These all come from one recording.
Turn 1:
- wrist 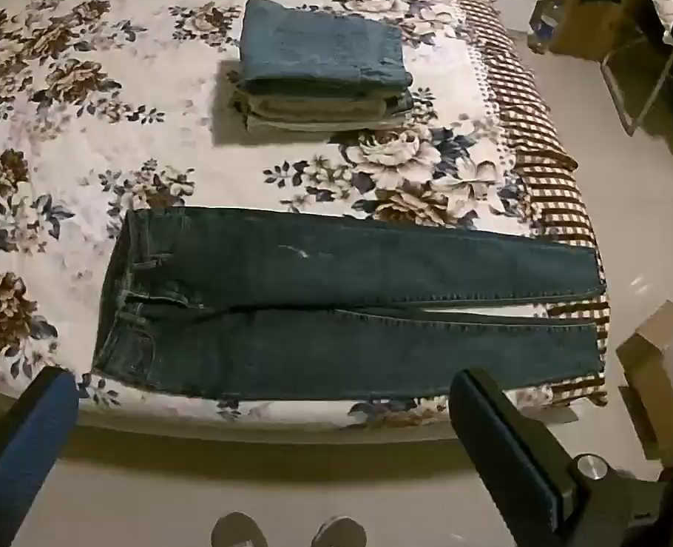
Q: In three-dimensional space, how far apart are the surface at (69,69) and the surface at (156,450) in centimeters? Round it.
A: approx. 98 cm
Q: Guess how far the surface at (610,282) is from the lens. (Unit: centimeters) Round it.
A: approx. 143 cm
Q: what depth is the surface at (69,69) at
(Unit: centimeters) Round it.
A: approx. 89 cm
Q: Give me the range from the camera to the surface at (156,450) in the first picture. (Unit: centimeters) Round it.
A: approx. 100 cm
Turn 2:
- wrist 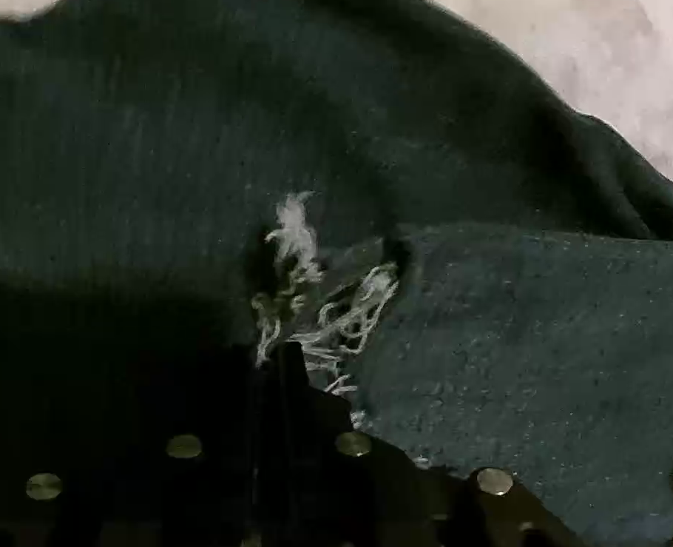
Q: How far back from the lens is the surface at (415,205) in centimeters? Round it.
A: approx. 12 cm
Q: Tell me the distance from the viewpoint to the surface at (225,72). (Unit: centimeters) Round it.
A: approx. 11 cm
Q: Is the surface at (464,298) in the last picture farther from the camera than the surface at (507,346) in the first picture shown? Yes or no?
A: no
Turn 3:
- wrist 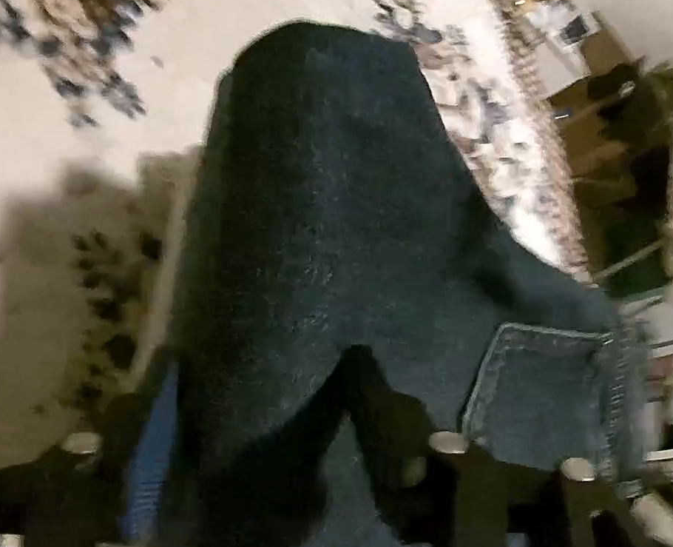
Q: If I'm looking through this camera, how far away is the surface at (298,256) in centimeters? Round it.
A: approx. 14 cm
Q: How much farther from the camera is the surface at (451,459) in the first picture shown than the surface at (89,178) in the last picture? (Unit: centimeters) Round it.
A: 79 cm
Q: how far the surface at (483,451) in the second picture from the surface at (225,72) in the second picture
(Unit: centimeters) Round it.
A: approx. 13 cm
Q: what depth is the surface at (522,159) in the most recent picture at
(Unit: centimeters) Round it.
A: approx. 72 cm
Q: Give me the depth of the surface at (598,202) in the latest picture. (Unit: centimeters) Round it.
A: approx. 189 cm
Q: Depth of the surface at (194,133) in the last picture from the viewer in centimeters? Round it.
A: approx. 38 cm
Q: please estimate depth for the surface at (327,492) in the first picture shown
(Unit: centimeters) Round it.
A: approx. 103 cm
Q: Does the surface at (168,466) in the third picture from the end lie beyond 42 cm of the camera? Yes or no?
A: yes
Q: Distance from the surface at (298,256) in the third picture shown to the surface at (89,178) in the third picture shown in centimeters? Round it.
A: approx. 26 cm
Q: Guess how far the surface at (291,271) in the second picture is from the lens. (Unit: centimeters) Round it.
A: approx. 11 cm
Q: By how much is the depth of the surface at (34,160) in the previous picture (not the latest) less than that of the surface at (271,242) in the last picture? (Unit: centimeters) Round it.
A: 4 cm
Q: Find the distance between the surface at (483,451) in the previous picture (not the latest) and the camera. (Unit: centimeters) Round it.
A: approx. 12 cm
